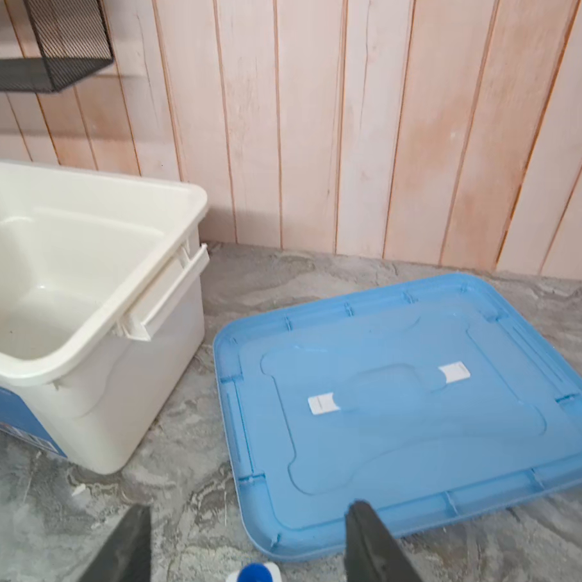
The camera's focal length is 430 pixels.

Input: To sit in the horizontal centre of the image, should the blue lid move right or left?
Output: left
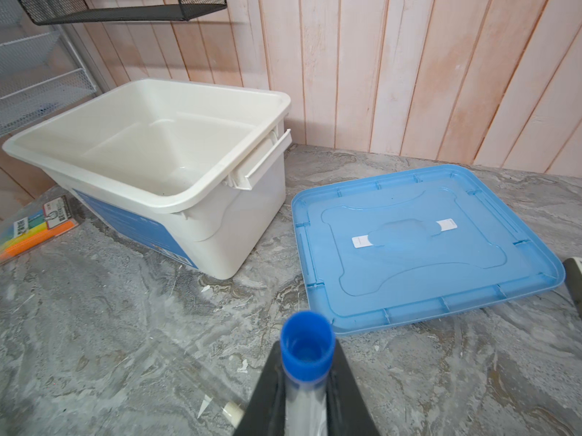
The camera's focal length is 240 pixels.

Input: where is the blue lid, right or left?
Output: right
